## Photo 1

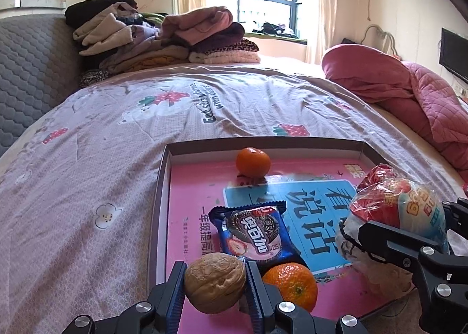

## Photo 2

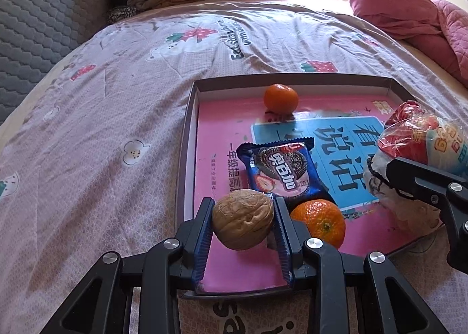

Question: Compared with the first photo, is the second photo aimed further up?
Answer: no

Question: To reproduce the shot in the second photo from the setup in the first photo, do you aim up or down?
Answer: down

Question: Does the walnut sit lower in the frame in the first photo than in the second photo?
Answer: yes

